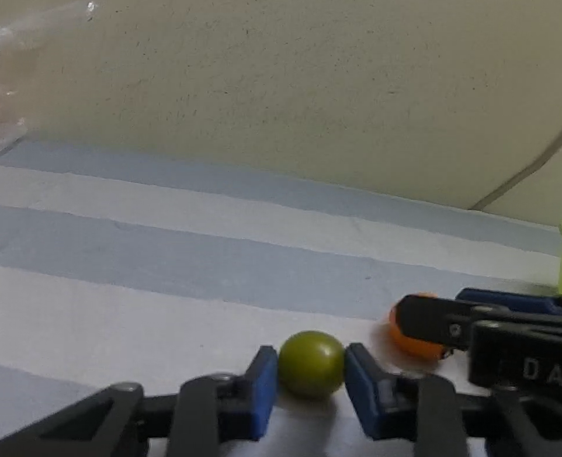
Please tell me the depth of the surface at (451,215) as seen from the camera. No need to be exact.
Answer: 37cm
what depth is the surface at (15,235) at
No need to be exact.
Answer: 21cm
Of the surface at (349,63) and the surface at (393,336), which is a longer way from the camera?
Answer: the surface at (349,63)
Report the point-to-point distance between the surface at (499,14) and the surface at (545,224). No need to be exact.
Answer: 24cm
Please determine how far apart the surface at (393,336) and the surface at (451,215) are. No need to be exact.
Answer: 21cm
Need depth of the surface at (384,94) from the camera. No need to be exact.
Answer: 34cm
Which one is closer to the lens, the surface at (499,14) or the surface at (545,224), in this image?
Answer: the surface at (499,14)
